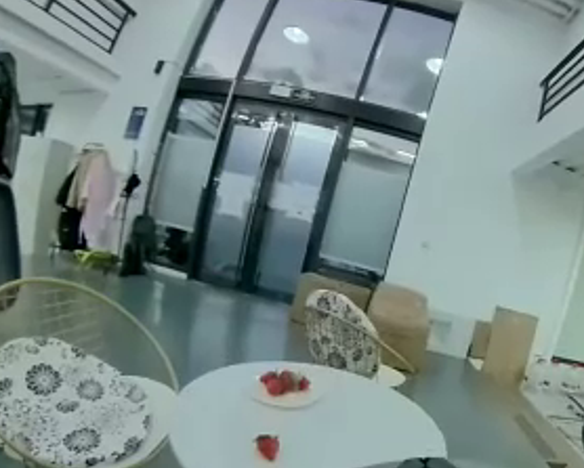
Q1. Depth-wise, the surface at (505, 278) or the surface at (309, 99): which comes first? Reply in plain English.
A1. the surface at (505, 278)

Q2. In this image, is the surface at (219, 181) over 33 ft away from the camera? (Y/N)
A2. N.

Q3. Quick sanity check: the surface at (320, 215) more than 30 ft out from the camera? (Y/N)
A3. N.

